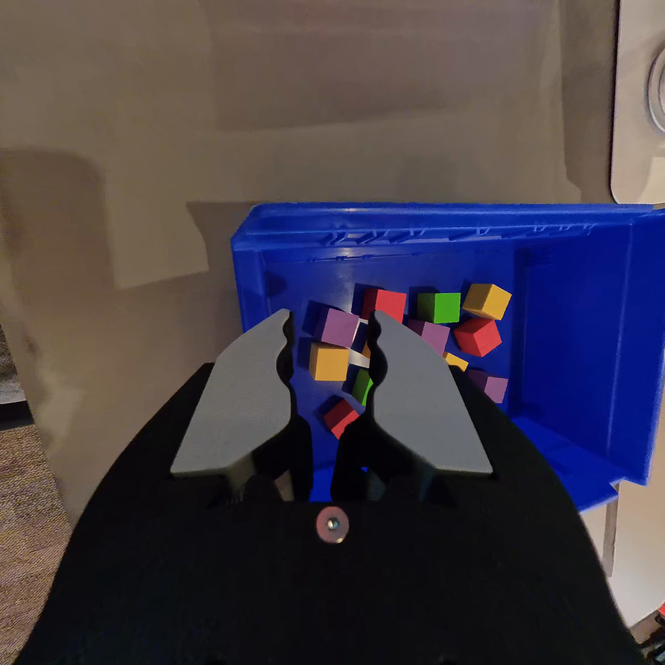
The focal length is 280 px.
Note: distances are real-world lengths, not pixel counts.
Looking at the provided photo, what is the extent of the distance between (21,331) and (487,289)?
34.3cm

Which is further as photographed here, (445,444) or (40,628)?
(445,444)

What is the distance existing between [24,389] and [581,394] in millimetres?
434

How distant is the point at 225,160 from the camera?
0.639 feet

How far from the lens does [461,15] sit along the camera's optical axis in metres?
0.23

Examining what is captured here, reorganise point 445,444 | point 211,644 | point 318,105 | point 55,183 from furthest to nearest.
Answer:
point 318,105
point 55,183
point 445,444
point 211,644

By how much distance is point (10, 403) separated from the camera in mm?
337

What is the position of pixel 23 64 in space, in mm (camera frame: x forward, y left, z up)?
(159, 176, 152)

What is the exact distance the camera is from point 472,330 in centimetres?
25.0

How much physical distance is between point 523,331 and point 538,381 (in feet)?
0.18

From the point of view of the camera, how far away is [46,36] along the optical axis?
0.16 meters

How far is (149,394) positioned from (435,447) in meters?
0.21

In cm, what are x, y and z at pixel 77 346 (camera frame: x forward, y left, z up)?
(18.6, 17.0, -0.9)

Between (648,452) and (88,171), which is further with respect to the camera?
(648,452)

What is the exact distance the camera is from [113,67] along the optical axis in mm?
170

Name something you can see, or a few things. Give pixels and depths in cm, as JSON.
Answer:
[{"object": "beige tabletop", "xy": [144, 215], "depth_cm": 18.6}]

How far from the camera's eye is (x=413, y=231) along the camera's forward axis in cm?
16.0

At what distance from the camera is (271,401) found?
3.14 inches
